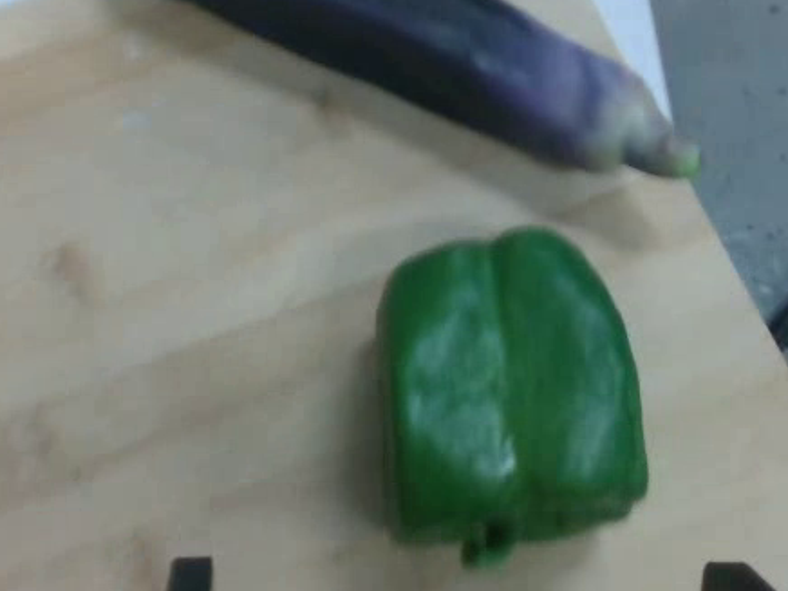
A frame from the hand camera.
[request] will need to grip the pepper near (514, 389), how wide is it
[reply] Approx. 0.062 m
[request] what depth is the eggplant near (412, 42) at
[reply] Approx. 0.326 m
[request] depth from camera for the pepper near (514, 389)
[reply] Approx. 0.264 m
